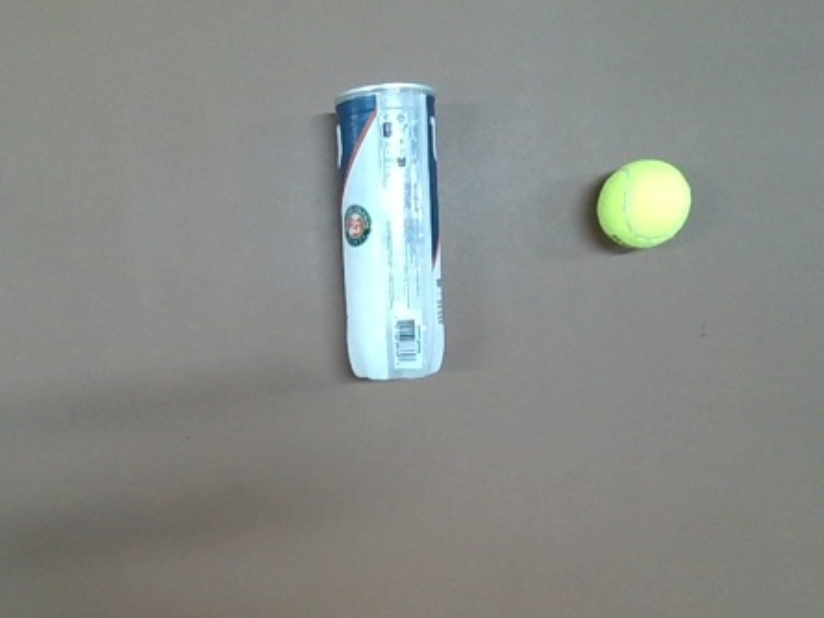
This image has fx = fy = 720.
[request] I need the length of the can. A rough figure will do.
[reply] approximately 21 centimeters
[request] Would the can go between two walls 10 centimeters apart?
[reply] yes
